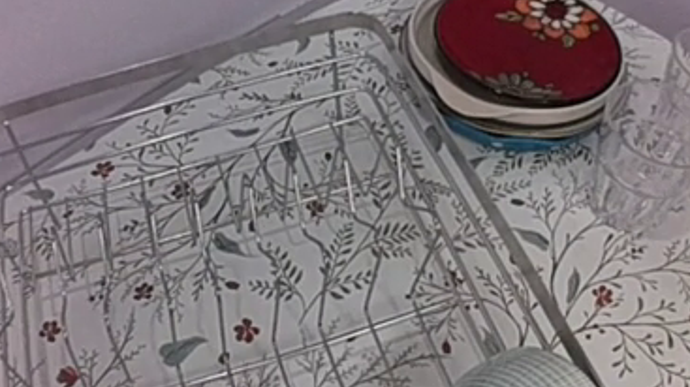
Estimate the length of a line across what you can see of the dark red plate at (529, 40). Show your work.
Real size ≈ 15.9 cm
Edge pixels: (438, 13), (620, 69)
Apparent size = √((620 − 438)² + (69 − 13)²) = 190 px
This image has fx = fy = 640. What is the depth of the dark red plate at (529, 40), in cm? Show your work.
Depth = focal length × real size ÷ apparent size = 640 × 15.9 ÷ 190 = 53.6 cm
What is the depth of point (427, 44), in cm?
51.1
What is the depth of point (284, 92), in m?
0.548
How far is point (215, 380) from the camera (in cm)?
38.2
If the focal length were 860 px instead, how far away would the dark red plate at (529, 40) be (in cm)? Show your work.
Depth = focal length × real size ÷ apparent size = 860 × 15.9 ÷ 190 = 72.0 cm
